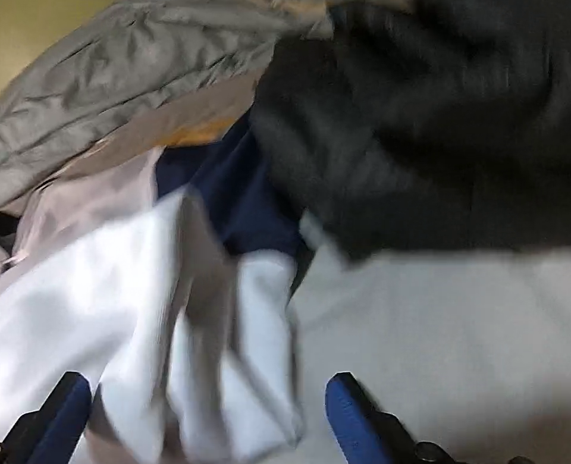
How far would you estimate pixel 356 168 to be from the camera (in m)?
0.142

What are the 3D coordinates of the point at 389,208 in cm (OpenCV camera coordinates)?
(4.1, -1.0, 14.1)

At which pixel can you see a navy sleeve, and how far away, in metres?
[232, 187], 0.212 metres

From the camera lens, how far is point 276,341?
5.28 inches

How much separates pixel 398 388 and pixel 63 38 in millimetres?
1053

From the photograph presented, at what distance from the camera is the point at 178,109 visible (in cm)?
58.5

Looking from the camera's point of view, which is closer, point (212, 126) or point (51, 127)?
point (212, 126)

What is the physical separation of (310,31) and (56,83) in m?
0.549

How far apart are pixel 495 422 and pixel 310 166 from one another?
0.385 ft

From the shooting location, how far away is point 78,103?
0.617 meters

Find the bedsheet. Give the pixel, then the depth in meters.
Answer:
(476,341), 0.114 meters

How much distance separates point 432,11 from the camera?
129 mm

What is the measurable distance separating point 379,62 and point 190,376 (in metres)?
0.148

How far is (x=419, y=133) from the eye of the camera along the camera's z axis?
0.112m

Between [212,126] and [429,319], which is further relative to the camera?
[212,126]

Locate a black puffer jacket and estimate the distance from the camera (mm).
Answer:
[476, 114], 96 mm

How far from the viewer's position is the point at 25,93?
66.2cm

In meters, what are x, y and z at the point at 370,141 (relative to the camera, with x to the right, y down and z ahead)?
(0.035, -0.036, 0.141)

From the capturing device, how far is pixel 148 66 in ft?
2.168

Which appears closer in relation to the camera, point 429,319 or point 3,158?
point 429,319
